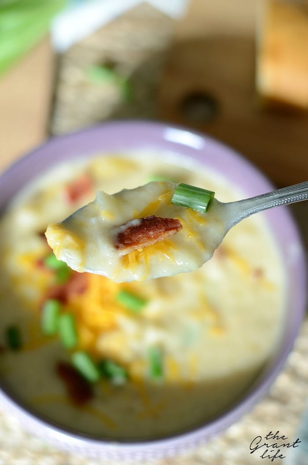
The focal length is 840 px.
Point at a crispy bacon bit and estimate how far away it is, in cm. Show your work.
Pixel: (144, 232)
Endpoints: (114, 241), (180, 221)
Size in the image = √((180 - 114)² + (241 - 221)²) = 69 px
True size ≈ 2.3 cm
Depth = focal length × true size / size in the image = 840 × 2.3 / 69 = 28.0 cm
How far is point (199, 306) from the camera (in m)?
0.362
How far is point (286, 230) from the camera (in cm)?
36.3
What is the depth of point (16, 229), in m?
0.377
